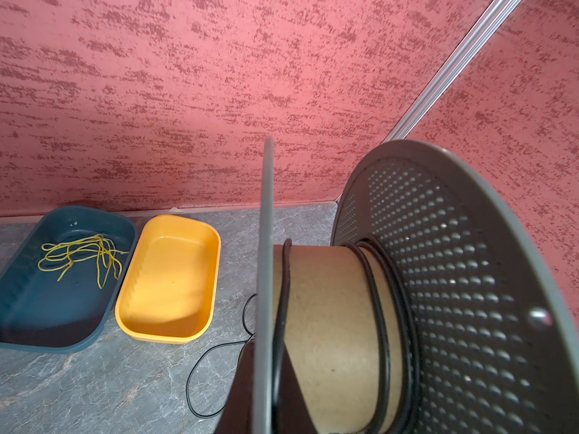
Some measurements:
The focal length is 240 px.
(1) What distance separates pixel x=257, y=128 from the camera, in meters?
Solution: 0.553
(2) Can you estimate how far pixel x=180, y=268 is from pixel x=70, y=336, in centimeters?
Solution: 21.3
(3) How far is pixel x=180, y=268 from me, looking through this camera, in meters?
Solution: 0.530
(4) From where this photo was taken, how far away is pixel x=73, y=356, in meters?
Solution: 0.366
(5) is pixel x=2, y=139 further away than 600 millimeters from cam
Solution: no
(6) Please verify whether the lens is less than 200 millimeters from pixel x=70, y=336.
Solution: no
